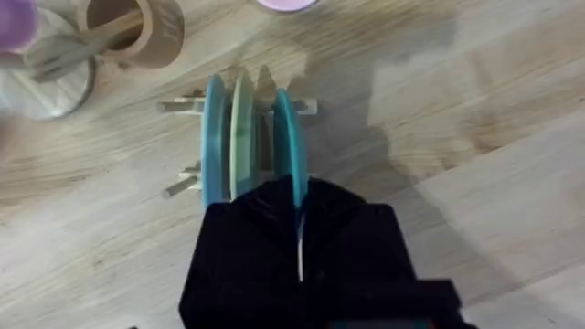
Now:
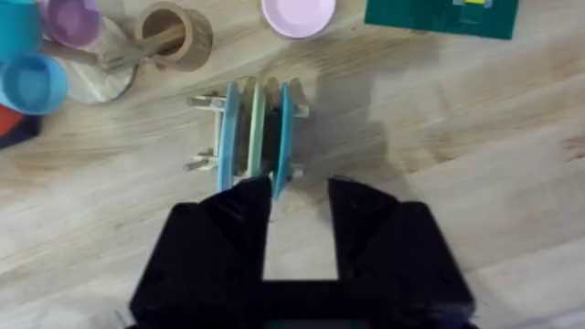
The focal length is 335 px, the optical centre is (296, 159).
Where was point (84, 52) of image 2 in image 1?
[21, 56]
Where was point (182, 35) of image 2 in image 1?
[141, 21]
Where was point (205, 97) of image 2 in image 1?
[185, 98]
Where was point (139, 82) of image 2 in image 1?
[100, 87]
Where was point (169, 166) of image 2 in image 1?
[149, 187]
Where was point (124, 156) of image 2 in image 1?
[94, 180]
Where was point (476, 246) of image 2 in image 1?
[536, 251]
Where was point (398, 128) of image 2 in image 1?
[429, 114]
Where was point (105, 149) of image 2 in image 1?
[70, 173]
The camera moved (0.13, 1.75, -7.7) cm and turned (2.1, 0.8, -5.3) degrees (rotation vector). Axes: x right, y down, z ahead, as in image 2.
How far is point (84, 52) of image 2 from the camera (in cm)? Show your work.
Match in image 1: (21, 56)
Lens distortion: small
With the camera's turn undone = (21, 56) rotated by (-2.1, -0.8, 5.3) degrees = (27, 43)
Parallax in x = 27 - 84 = -57 px
Pixels from centre = 27 - 296 = -269 px
Depth = (focal length * move right - pixels from centre * move ahead) / parallax = (335 * 0.13 - (-269) * (-7.7)) / (-57) = (43.55 - 2071.3) / (-57) = -2027.75 / (-57) = 35.6 cm
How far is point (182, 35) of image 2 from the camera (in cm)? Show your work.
Match in image 1: (141, 21)
Lens distortion: small
With the camera's turn undone = (141, 21) rotated by (-2.1, -0.8, 5.3) degrees = (150, 21)
Parallax in x = 150 - 182 = -32 px
Pixels from centre = 150 - 296 = -146 px
Depth = (focal length * move right - pixels from centre * move ahead) / parallax = (335 * 0.13 - (-146) * (-7.7)) / (-32) = (43.55 - 1124.2) / (-32) = -1080.65 / (-32) = 33.8 cm
